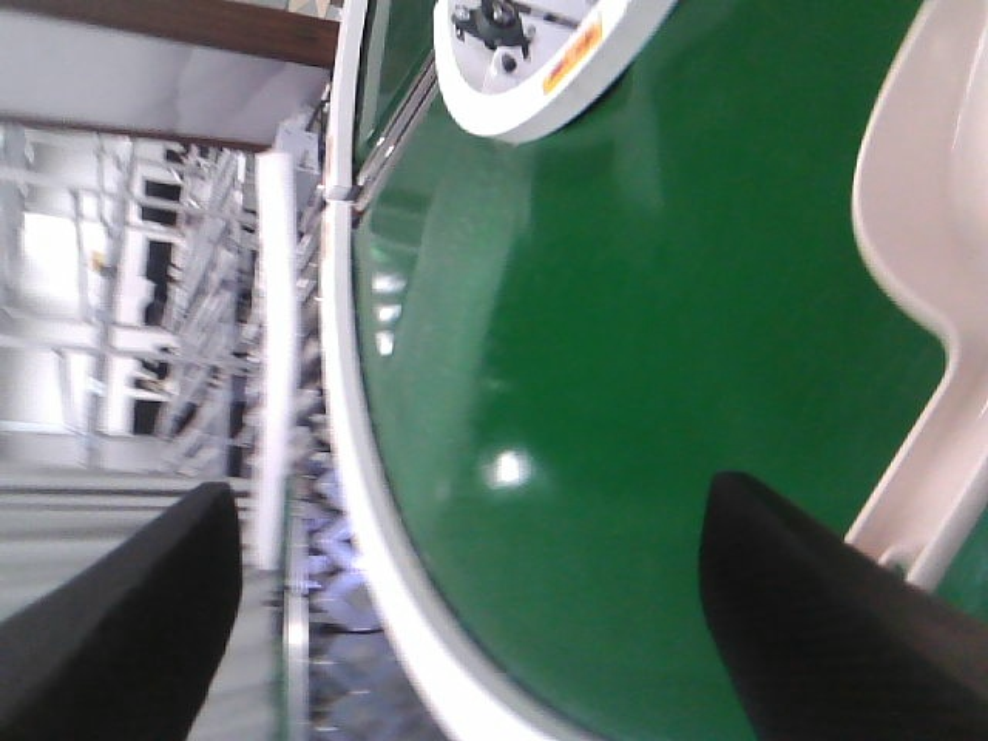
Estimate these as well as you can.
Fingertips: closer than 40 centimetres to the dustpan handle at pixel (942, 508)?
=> yes
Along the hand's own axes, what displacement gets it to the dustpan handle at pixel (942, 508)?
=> 16.0 centimetres right, 7.8 centimetres down and 11.8 centimetres forward
